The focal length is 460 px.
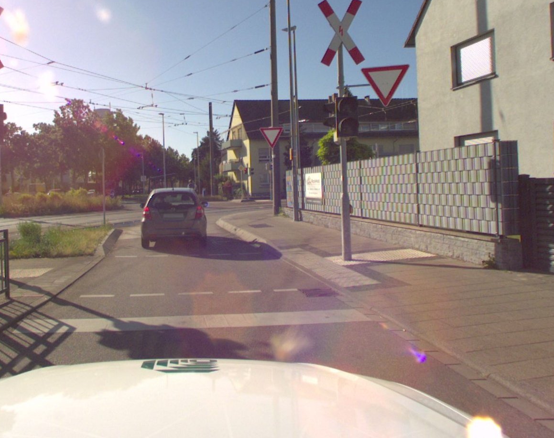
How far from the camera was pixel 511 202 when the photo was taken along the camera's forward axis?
7.94m

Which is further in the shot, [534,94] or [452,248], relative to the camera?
[534,94]

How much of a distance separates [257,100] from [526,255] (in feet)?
171

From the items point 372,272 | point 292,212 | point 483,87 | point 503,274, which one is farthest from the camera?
point 292,212

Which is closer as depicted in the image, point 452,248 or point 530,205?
point 530,205

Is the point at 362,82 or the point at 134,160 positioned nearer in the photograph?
the point at 362,82

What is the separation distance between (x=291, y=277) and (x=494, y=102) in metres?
10.2

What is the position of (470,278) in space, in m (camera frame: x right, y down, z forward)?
(2.60, 0.80, 7.47)

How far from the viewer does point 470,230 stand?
8781 mm

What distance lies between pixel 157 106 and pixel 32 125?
193 ft

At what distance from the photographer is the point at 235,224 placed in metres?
16.5

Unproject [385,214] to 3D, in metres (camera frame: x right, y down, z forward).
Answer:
(2.29, -0.13, 11.41)

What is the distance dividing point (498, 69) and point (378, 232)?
22.3ft

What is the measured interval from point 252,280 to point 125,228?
10896mm

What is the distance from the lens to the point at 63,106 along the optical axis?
54.5m

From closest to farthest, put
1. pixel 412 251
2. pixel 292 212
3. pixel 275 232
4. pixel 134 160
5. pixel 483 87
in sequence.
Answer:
pixel 412 251
pixel 275 232
pixel 483 87
pixel 292 212
pixel 134 160

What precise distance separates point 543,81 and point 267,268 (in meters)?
9.51

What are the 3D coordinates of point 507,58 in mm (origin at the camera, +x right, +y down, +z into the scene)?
(6225, -4527, 14563)

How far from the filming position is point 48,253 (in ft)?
32.5

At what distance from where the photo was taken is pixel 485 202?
830cm

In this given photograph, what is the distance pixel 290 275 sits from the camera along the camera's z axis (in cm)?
813

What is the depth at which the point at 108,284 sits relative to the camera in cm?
715

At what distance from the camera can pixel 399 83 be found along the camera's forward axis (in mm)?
9068
